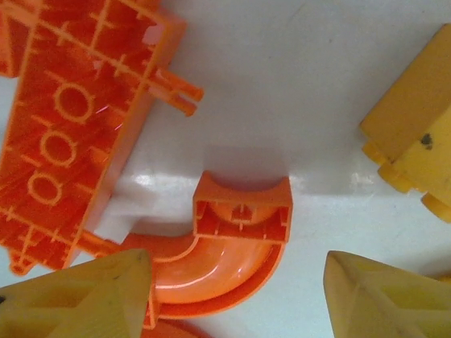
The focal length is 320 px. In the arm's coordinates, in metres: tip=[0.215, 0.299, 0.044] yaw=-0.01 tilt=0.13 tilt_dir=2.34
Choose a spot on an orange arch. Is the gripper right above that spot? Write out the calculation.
Orange arch: at (229, 250)
Going straight down, the gripper lands at: (242, 242)
Gap right in the picture ≈ -0.005 m
Gap up in the picture ≈ -0.009 m
Picture right, in the arm's axes = (cos(yaw), sin(yaw)) = (cos(-0.01), sin(-0.01)) = (1.000, -0.010)
Picture up, in the arm's axes = (-sin(yaw), cos(yaw)) = (0.010, 1.000)
Move = gap right × picture right + gap up × picture up = -0.005 × (1.000, -0.010) + (-0.009) × (0.010, 1.000) = (-0.005, -0.009) m
Target = tip + move = (0.215, 0.299) + (-0.005, -0.009) = (0.210, 0.290) m
Distance to move = √((-0.005)² + (-0.009)²) = 0.010 m
Lined up (within 0.02 m)? 0.010 < 0.02, so yes
